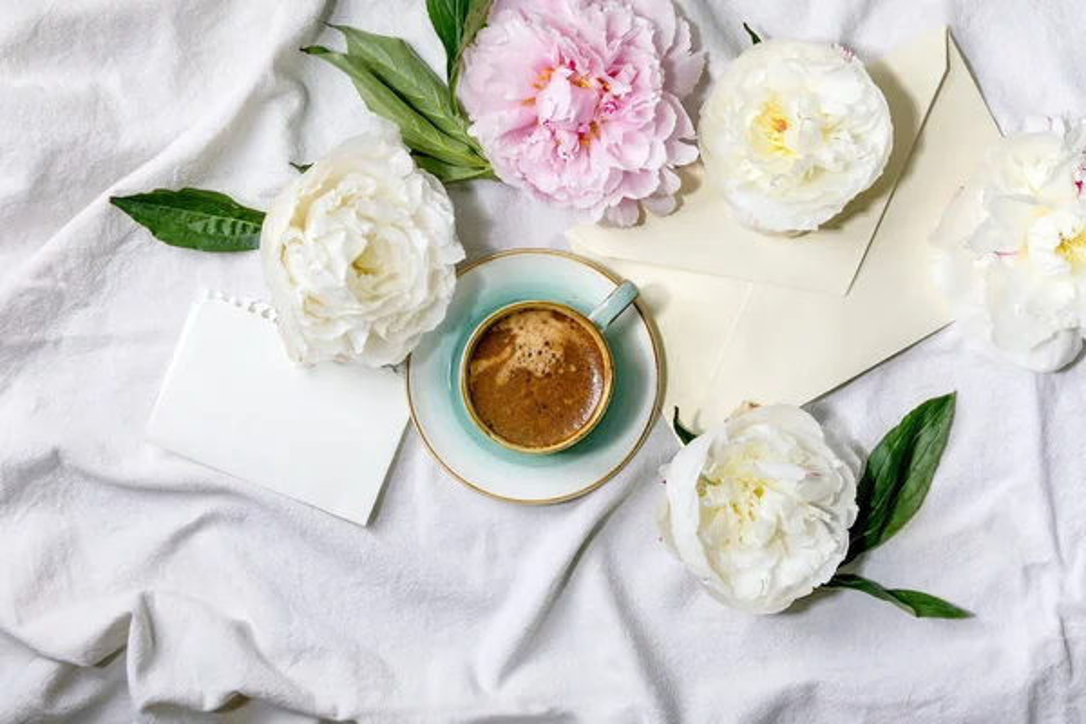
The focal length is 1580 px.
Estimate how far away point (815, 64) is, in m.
0.738
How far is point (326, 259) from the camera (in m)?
0.724
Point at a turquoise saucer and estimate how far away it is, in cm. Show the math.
Location: (482, 449)
Edges: (505, 500), (562, 252)
Span in the image = √((562 − 505)² + (500 − 252)²) = 254 px
Actual span ≈ 12.5 cm
Distance = focal length × actual span / span in the image = 1580 × 12.5 / 254 = 77.8 cm
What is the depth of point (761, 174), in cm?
74.2
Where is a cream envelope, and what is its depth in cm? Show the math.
Location: (813, 274)
Edges: (668, 371), (990, 118)
Span in the image = √((990 − 668)² + (371 − 118)²) = 410 px
Actual span ≈ 20.2 cm
Distance = focal length × actual span / span in the image = 1580 × 20.2 / 410 = 77.8 cm
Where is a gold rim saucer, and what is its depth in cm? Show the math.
Location: (643, 433)
Edges: (480, 493), (621, 279)
Span in the image = √((621 − 480)² + (493 − 279)²) = 256 px
Actual span ≈ 12.5 cm
Distance = focal length × actual span / span in the image = 1580 × 12.5 / 256 = 77.1 cm
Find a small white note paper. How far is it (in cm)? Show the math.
Location: (279, 413)
Edges: (171, 364), (390, 464)
Span in the image = √((390 − 171)² + (464 − 364)²) = 241 px
Actual span ≈ 11.9 cm
Distance = focal length × actual span / span in the image = 1580 × 11.9 / 241 = 78.0 cm
